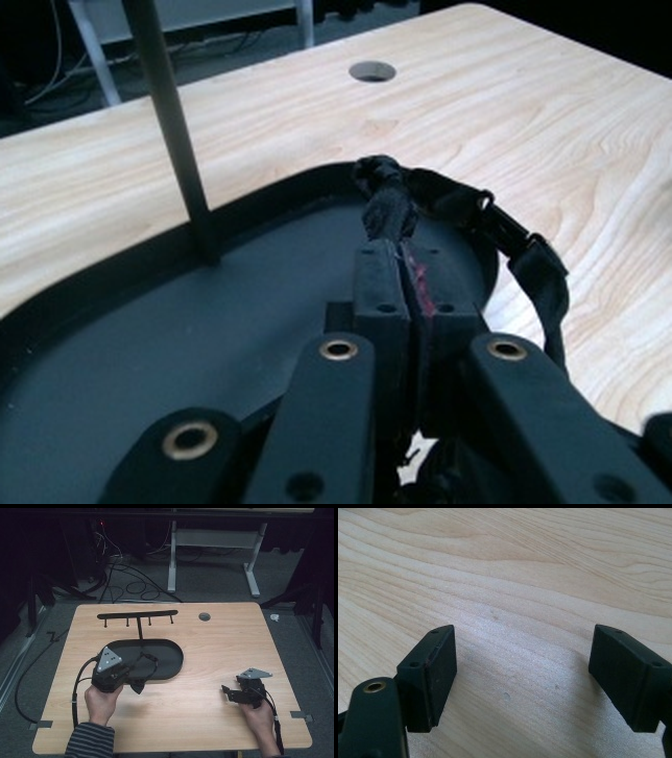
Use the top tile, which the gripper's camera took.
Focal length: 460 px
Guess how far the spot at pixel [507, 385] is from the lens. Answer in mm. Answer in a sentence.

The camera is 62 mm from the spot at pixel [507, 385].

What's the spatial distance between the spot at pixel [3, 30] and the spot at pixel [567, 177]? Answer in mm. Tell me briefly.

1722 mm or so.

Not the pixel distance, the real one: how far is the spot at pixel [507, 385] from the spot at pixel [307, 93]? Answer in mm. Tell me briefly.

approx 423 mm

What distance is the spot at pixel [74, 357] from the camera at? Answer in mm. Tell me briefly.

Looks like 247 mm.

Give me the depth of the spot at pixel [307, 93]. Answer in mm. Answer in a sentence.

The depth is 445 mm.

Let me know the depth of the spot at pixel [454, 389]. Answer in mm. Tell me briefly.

Approximately 80 mm.

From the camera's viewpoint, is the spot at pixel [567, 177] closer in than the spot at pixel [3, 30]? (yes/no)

Yes.

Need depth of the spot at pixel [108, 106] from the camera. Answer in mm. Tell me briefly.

Roughly 1556 mm.

